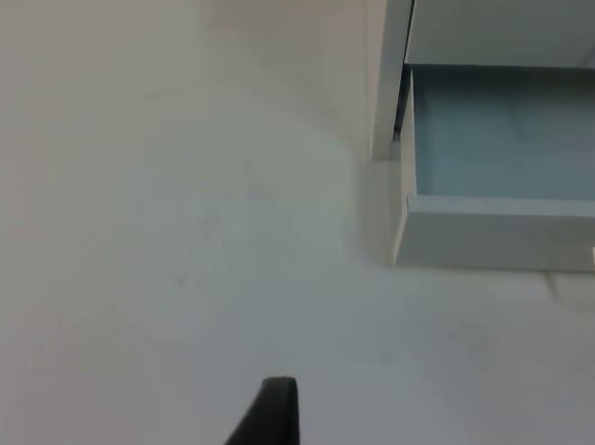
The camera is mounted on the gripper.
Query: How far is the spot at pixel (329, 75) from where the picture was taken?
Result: Approximately 21.8 in
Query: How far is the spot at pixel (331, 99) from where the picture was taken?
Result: Approximately 21.2 in
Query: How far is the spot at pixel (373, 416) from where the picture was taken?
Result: Approximately 15.2 in
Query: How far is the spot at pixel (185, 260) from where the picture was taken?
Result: Approximately 17.9 in
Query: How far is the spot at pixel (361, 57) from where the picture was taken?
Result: Approximately 22.3 in
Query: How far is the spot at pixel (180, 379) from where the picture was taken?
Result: Approximately 15.9 in
